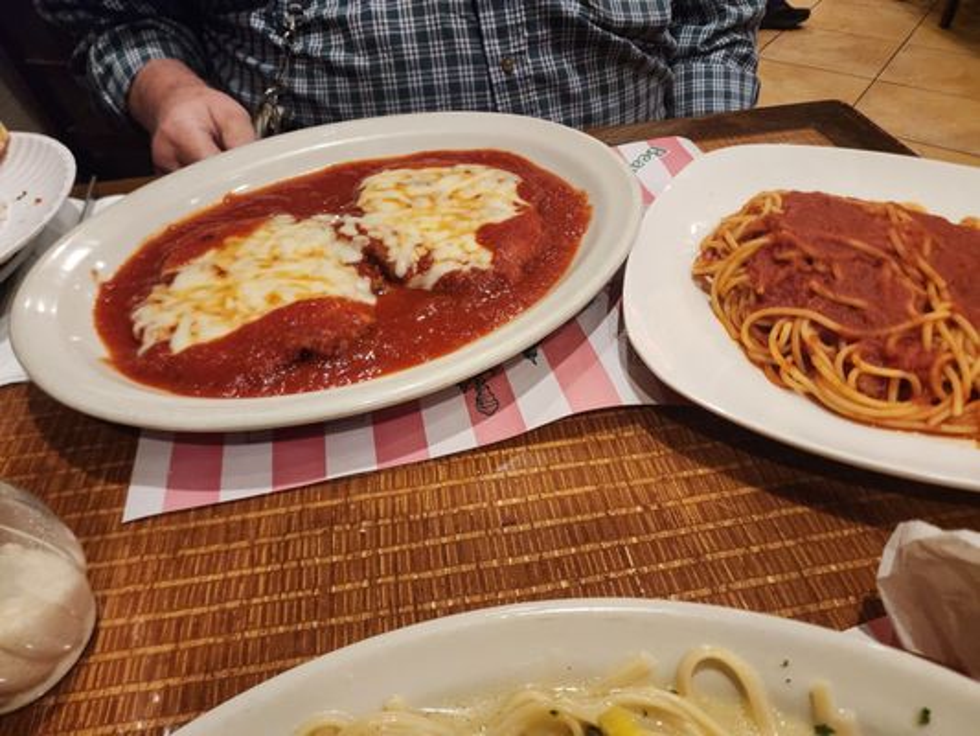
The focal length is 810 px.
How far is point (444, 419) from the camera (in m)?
0.416
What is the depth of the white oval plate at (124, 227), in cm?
46.6
